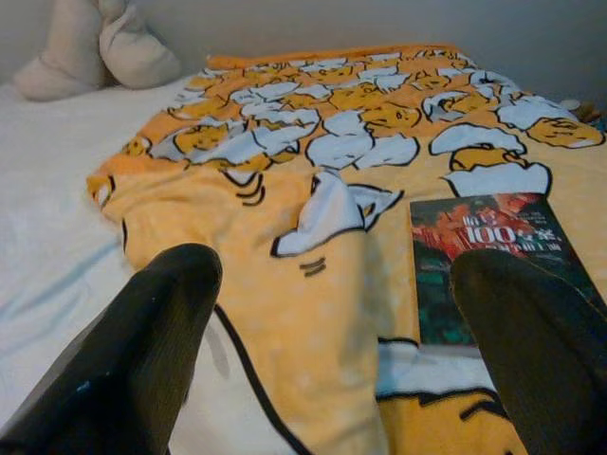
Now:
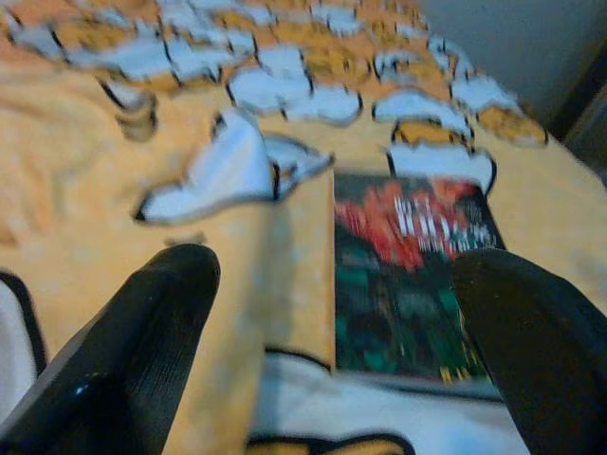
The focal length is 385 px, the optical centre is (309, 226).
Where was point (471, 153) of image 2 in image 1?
[525, 165]
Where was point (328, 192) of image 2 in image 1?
[406, 219]
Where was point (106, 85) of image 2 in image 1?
[225, 171]
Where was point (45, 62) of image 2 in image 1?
[176, 165]
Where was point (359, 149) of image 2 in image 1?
[424, 181]
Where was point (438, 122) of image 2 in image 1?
[490, 145]
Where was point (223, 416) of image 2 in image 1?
[361, 363]
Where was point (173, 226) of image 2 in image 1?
[300, 256]
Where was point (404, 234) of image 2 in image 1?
[473, 242]
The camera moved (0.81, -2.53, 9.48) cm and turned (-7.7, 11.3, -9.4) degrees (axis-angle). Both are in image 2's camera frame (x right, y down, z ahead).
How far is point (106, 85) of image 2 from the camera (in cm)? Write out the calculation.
In image 1: (225, 171)
Lens distortion: small
Without the rotation = (225, 171) rotated by (7.7, -11.3, 9.4) degrees = (153, 90)
Parallax in x = 153 - 106 = 47 px
Pixels from centre = 153 - 309 = -156 px
Depth = (focal length * move right - pixels from centre * move ahead) / parallax = (385 * 0.81 - (-156) * 9.48) / 47 = (311.85 - (-1478.88)) / 47 = 1790.73 / 47 = 38.1 cm
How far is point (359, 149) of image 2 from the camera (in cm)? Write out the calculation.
In image 1: (424, 181)
Lens distortion: small
Without the rotation = (424, 181) rotated by (7.7, -11.3, 9.4) degrees = (357, 143)
Parallax in y = 143 - 149 = -6 px, too small to triangulate
Depth ≈ 42.1 cm
